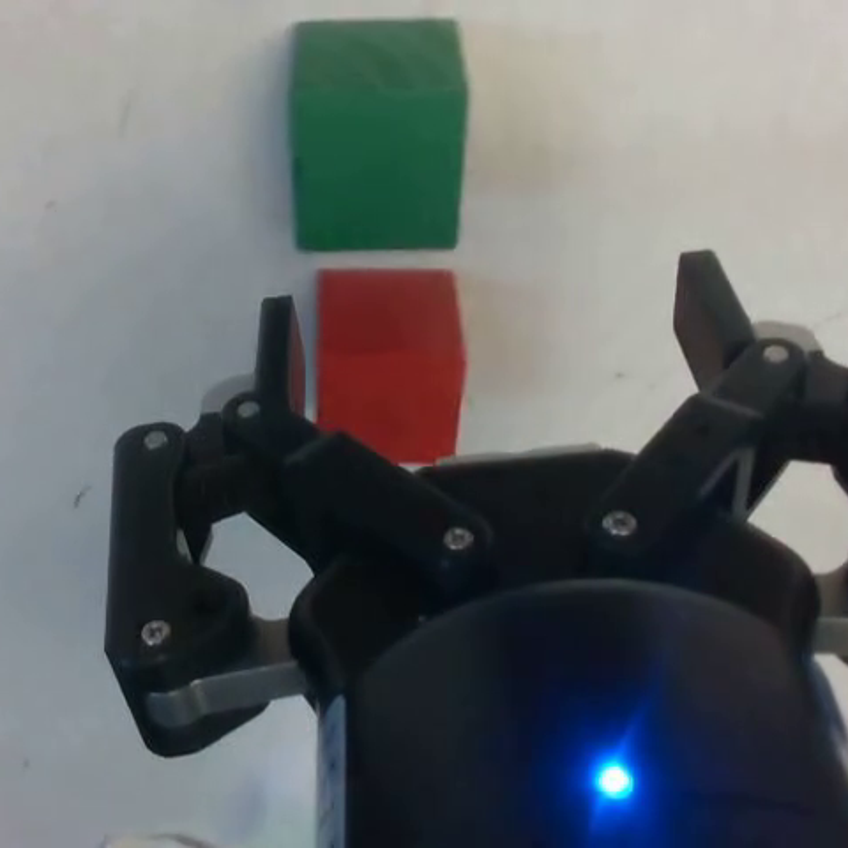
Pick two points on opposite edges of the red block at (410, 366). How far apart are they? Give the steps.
Real span ≈ 4.8 cm
Edges: (317, 366), (465, 366)
Span in the image = 465 - 317 = 148 px
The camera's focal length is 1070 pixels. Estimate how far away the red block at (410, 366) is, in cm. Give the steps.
Distance = focal length * real span / span in the image = 1070 * 4.8 / 148 = 34.7 cm
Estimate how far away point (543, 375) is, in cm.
41.3
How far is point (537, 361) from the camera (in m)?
0.409
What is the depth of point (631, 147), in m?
0.350
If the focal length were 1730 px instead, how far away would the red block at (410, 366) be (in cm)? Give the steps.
Distance = focal length * real span / span in the image = 1730 * 4.8 / 148 = 56.1 cm
